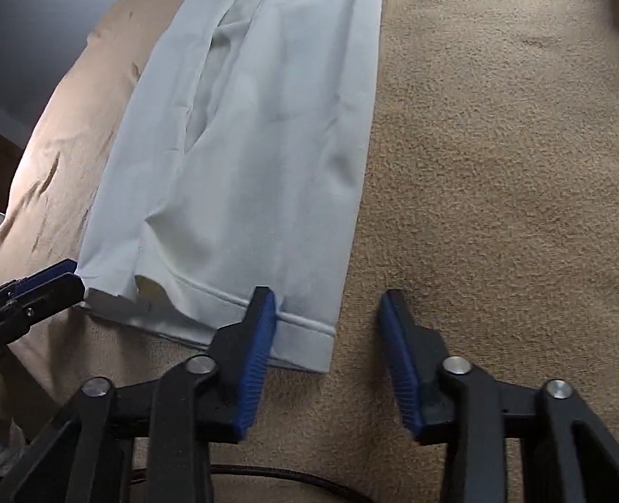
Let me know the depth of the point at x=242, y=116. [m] Close to 0.170 metres.
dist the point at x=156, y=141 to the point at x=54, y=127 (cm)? About 26.5 centimetres, straight-line.
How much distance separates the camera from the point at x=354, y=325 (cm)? The depth is 12.6 centimetres.
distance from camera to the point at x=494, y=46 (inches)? It's roughly 5.3 inches from the lens.
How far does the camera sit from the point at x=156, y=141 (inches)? Roughly 7.7 inches from the viewpoint.
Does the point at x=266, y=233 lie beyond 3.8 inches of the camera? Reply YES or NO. YES
